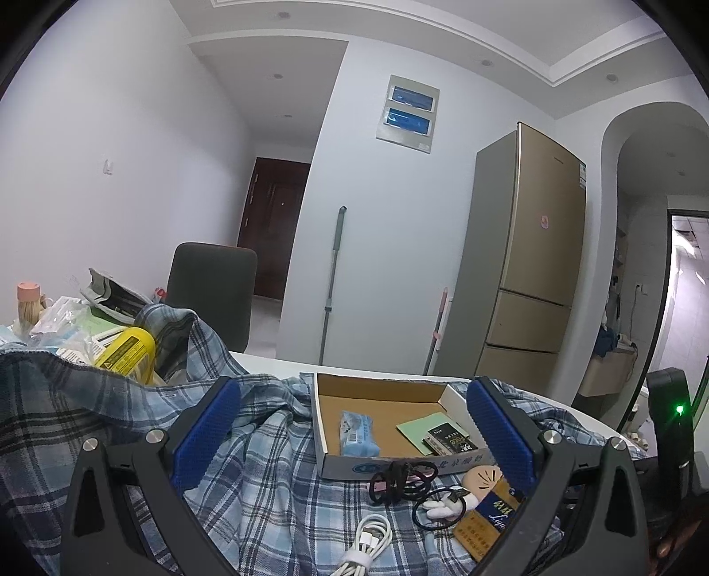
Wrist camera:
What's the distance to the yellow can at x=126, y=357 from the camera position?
approximately 177 mm
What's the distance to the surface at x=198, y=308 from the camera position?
approximately 947 mm
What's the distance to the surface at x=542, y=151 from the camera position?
approximately 937 mm
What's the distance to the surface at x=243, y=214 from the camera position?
approximately 3868 mm
